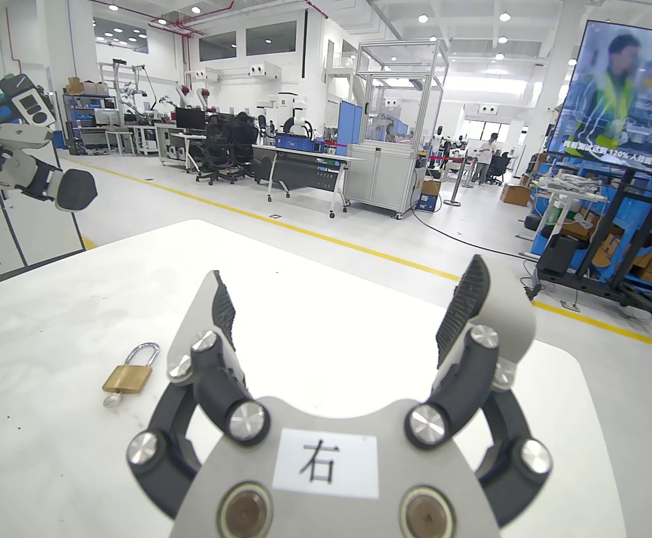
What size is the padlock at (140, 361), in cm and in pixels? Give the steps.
Actual size ≈ 7.7 cm
Endpoints: (118, 392), (154, 343)
Size in pixels = sqrt((154 - 118)^2 + (392 - 343)^2) = 61 px
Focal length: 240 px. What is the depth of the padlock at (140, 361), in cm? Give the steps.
Depth = focal length * actual size / size in pixels = 240 * 7.7 / 61 = 30.3 cm
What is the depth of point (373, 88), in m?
3.166
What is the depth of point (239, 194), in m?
3.738
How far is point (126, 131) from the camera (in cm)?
513.7
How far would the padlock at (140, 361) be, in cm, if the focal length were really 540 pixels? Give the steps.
Depth = focal length * actual size / size in pixels = 540 * 7.7 / 61 = 68.2 cm
